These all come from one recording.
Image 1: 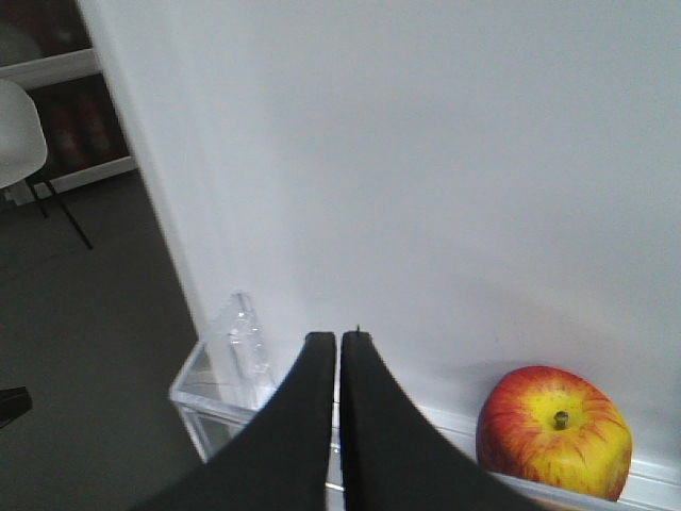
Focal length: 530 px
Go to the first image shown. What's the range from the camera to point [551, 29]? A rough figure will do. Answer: about 20cm
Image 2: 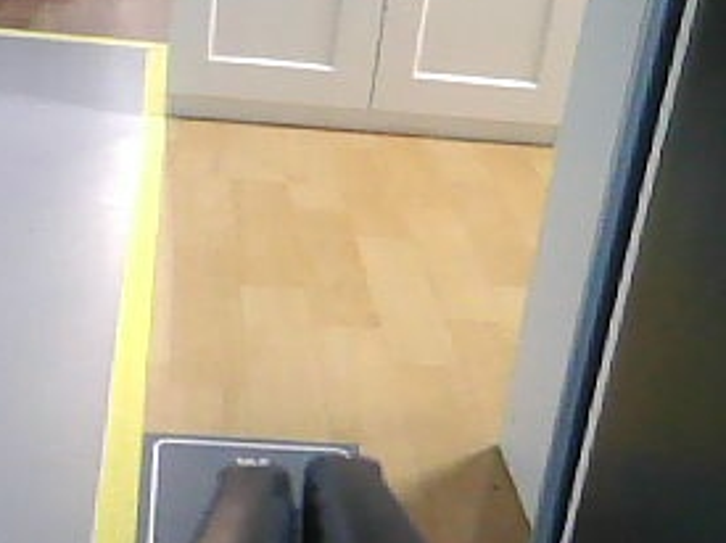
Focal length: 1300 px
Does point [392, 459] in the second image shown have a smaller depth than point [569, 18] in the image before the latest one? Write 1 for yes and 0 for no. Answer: 0
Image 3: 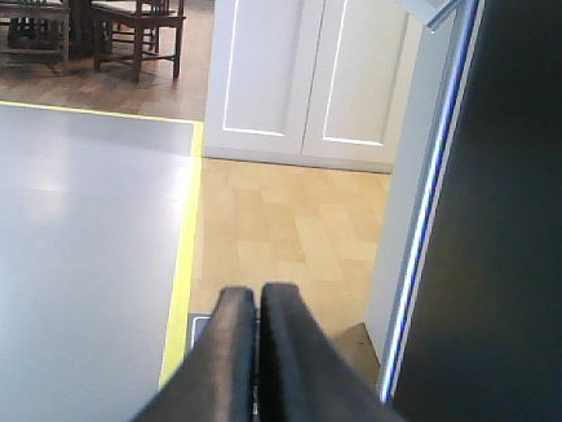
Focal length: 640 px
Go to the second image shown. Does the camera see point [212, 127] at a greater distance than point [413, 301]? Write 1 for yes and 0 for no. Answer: 1
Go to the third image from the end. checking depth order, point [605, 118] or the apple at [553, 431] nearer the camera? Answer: point [605, 118]
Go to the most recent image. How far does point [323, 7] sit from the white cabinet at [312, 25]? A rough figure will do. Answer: about 9cm
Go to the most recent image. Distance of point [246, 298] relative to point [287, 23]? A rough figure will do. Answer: about 270cm
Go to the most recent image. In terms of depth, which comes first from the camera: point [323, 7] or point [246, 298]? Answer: point [246, 298]
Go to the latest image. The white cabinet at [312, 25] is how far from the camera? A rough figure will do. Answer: about 270cm
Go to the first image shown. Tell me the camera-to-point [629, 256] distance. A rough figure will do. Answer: about 24cm
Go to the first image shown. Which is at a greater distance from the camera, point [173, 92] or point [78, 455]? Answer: point [78, 455]
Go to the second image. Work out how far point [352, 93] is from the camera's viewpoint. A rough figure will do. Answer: about 288cm
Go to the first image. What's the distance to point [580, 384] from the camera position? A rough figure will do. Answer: about 27cm
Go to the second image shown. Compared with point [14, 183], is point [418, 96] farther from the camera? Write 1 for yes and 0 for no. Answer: 1
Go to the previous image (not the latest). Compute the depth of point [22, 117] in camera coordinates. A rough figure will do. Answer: about 283cm
